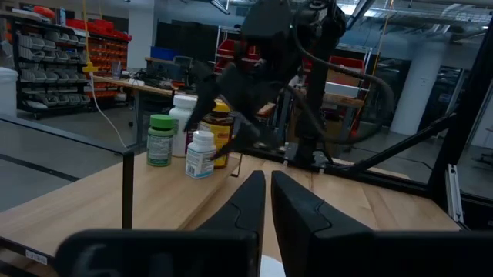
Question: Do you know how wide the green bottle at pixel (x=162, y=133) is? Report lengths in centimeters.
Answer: 4.4 cm

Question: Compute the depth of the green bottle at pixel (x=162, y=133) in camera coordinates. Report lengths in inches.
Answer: 18.5 in

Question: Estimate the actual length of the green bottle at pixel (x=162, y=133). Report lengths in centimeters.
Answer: 9.9 cm

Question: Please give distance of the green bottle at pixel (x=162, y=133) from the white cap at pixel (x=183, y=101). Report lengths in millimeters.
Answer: 94 mm

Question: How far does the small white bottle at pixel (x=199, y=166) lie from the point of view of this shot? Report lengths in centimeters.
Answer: 46.0 cm

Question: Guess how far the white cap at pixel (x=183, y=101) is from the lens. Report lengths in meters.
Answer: 0.529 m

